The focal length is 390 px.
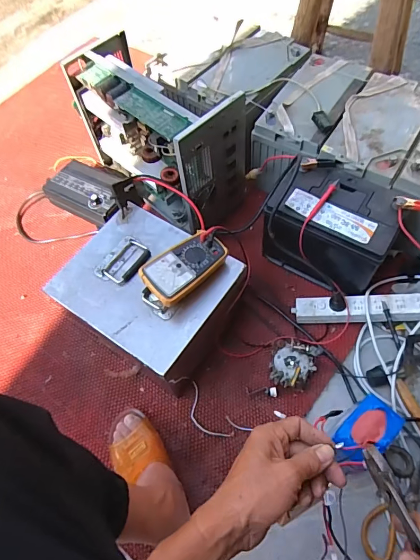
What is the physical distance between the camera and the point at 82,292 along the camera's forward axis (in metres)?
0.752

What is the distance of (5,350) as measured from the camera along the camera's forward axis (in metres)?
0.889

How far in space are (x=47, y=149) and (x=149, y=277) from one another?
30.93 inches

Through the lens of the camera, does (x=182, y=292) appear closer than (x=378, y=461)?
No

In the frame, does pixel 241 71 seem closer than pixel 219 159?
No

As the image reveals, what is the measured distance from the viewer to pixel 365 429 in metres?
0.619

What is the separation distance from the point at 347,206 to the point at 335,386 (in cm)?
36.9

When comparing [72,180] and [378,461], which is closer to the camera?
[378,461]

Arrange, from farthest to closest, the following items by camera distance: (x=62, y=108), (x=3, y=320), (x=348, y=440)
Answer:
(x=62, y=108), (x=3, y=320), (x=348, y=440)

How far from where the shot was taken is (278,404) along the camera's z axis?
0.777 meters

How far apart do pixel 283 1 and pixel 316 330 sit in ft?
4.538

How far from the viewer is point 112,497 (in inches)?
18.95

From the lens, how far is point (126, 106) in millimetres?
811

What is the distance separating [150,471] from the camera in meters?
0.664

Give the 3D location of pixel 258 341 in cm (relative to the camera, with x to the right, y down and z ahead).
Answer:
(10.7, 13.6, 85.2)

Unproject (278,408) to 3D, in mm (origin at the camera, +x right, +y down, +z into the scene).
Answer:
(137, 256, 775)

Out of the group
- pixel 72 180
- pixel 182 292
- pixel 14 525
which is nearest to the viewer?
pixel 14 525

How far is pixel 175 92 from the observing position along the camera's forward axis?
101.3 centimetres

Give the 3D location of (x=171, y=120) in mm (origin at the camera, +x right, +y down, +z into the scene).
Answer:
(-78, -318, 774)

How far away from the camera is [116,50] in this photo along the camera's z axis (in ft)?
3.095

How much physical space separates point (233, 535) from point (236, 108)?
72.1 centimetres

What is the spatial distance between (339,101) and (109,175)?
2.064ft

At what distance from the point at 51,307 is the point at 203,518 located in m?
0.709
